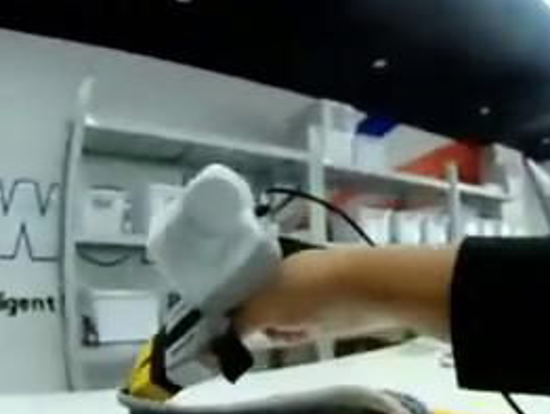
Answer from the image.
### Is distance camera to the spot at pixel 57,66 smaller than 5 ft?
Nope.

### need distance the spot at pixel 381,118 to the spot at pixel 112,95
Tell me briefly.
Close to 9 ft.

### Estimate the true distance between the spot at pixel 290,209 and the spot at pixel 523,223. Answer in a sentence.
I'd say 10 ft.

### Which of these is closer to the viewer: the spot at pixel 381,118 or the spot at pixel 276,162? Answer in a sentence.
That would be the spot at pixel 276,162.

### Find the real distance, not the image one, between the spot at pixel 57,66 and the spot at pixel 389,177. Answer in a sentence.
My estimate is 8 ft.

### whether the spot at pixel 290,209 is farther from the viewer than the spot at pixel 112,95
Yep.

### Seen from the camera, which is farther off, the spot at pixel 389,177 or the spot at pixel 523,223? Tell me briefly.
the spot at pixel 523,223

